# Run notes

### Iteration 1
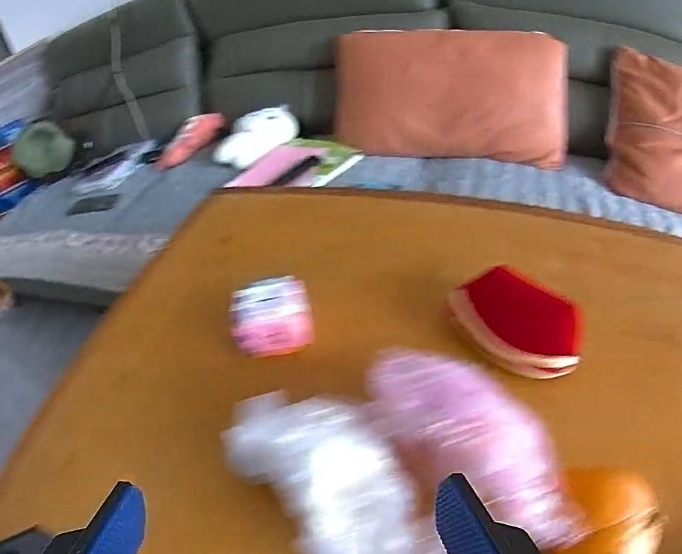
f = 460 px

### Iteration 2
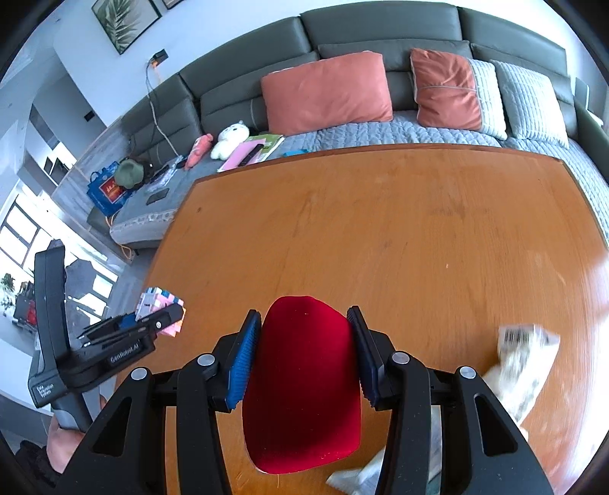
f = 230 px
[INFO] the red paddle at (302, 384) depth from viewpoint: 8 centimeters
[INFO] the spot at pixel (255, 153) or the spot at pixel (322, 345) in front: the spot at pixel (322, 345)
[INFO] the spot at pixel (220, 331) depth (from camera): 24 centimeters
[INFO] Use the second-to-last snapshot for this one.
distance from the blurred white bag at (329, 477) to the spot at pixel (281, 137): 107 centimeters
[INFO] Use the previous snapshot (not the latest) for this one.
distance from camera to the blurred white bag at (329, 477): 19 centimeters
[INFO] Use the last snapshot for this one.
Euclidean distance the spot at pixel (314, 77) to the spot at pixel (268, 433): 105 centimeters
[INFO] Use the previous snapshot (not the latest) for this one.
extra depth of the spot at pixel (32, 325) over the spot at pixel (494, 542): 144 centimeters
